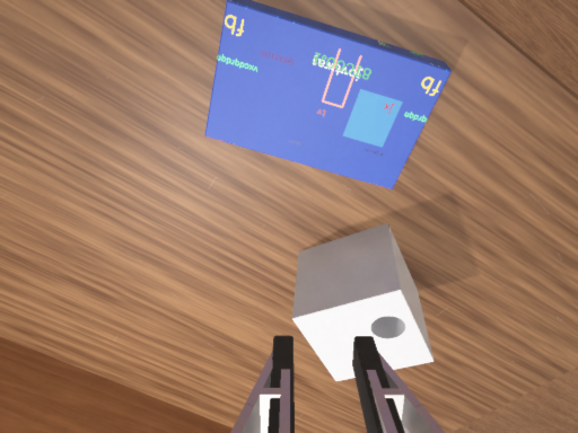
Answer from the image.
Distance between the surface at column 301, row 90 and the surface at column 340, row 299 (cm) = 14
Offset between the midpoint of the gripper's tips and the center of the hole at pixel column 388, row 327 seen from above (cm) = 14
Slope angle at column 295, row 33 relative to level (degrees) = 0
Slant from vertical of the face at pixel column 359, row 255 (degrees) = 0
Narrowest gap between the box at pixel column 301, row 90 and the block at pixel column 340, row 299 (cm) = 4
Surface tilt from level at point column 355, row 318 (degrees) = 0
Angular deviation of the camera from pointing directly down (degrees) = 36
